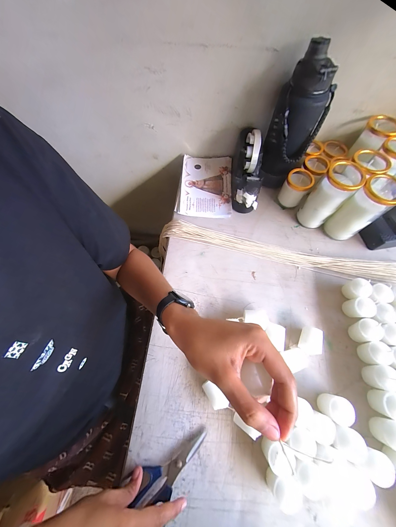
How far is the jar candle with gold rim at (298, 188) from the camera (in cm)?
48.3
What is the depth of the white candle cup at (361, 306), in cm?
38.7
